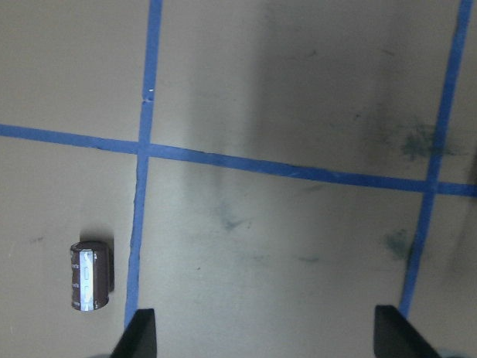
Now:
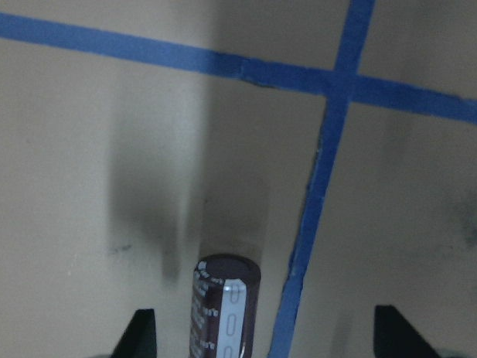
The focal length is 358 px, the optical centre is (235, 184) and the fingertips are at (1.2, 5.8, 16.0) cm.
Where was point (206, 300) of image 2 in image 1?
[73, 260]
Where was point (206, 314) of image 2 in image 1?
[73, 267]
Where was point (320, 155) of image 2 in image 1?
[138, 183]
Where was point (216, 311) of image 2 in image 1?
[78, 265]
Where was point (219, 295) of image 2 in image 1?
[78, 256]
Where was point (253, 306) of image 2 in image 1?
[103, 265]
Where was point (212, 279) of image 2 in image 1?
[76, 249]
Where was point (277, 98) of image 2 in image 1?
[112, 156]
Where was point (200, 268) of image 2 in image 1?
[73, 245]
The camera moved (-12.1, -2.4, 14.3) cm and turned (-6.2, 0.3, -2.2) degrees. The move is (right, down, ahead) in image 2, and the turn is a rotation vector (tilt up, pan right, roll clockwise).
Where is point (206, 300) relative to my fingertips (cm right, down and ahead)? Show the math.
Same point in image 1: (73, 260)
Lens distortion: small
Without the rotation = (73, 260) rotated by (6.2, -0.3, 2.2) degrees = (71, 214)
Disparity in x = 71 - 206 = -135 px
Pixels from centre = 71 - 235 = -164 px
Depth = (focal length * move right - pixels from centre * move ahead) / disparity = (358 * (-12.1) - (-164) * 14.3) / (-135) = (-4331.8 - (-2345.2)) / (-135) = -1986.6 / (-135) = 14.7 cm
Right of the camera = (x - centre x) * depth / focal length = (206 - 235) * 14.7 / 358 = -1.2 cm
Down from the camera = (y - centre y) * depth / focal length = (300 - 184) * 14.7 / 358 = 4.8 cm
Offset = (right, down, depth) - fingertips = (-1.2, 4.8, 14.7) - (1.2, 5.8, 16.0) = (-2.4, -1.0, -1.3) cm
Between the fingers? maybe
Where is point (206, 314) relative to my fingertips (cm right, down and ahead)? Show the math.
Same point in image 1: (73, 267)
Lens distortion: small
Without the rotation = (73, 267) rotated by (6.2, -0.3, 2.2) degrees = (71, 221)
Disparity in x = 71 - 206 = -135 px
Pixels from centre = 71 - 235 = -164 px
Depth = (focal length * move right - pixels from centre * move ahead) / disparity = (358 * (-12.1) - (-164) * 14.3) / (-135) = (-4331.8 - (-2345.2)) / (-135) = -1986.6 / (-135) = 14.7 cm
Right of the camera = (x - centre x) * depth / focal length = (206 - 235) * 14.7 / 358 = -1.2 cm
Down from the camera = (y - centre y) * depth / focal length = (314 - 184) * 14.7 / 358 = 5.3 cm
Offset = (right, down, depth) - fingertips = (-1.2, 5.3, 14.7) - (1.2, 5.8, 16.0) = (-2.4, -0.5, -1.3) cm
Between the fingers? maybe
